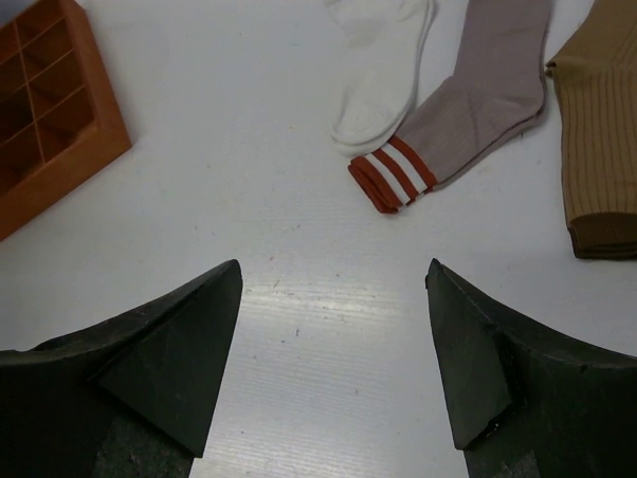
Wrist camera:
Is the tan sock @ (607,73) within 20cm of the gripper's fingertips in a straight line? Reply YES or NO.
=> NO
Which side of the jaws is the red-striped cuff on in the picture, left or right?
=> right
If the goal is to move the gripper away from the white sock @ (384,15), is the correct sideways direction left or right?
=> left
With respect to the image's vertical axis, is the white sock @ (384,15) displaced down or up from the red-striped cuff?
=> up
would the gripper's fingertips end up short of the white sock @ (384,15) after going 20cm forward? Reply YES or NO.
=> YES
